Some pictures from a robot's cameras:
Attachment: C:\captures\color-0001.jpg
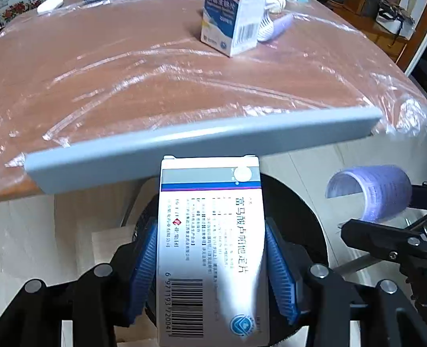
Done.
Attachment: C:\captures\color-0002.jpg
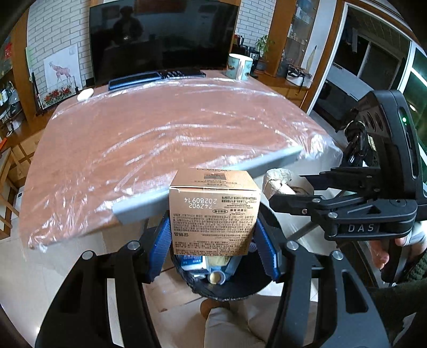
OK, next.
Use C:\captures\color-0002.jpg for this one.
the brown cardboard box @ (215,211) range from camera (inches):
4
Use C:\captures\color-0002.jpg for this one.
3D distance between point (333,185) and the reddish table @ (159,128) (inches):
10
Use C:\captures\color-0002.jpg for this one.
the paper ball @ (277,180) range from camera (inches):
6
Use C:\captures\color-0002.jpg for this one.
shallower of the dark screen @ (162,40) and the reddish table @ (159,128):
reddish table
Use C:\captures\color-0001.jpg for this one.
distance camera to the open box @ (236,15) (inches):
7
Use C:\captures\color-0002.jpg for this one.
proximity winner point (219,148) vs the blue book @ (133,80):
point (219,148)
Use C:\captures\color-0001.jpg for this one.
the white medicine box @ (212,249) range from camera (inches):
4
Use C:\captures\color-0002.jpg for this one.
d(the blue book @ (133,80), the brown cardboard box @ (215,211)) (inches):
18
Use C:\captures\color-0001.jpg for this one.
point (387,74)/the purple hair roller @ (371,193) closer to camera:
purple hair roller @ (371,193)
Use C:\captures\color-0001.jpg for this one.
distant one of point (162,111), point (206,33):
point (206,33)
